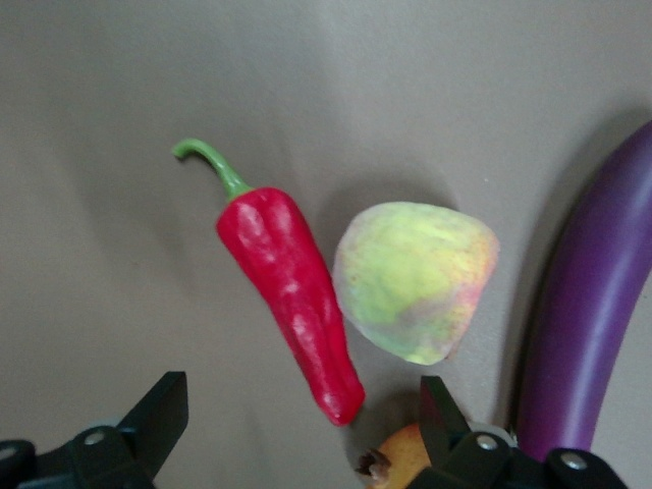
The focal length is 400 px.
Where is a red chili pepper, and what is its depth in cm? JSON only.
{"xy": [263, 229], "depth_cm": 18.2}
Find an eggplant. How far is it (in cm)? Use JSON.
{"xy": [601, 264], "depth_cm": 18.3}
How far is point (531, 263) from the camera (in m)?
0.213
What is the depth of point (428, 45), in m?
0.198
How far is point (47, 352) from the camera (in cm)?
23.5
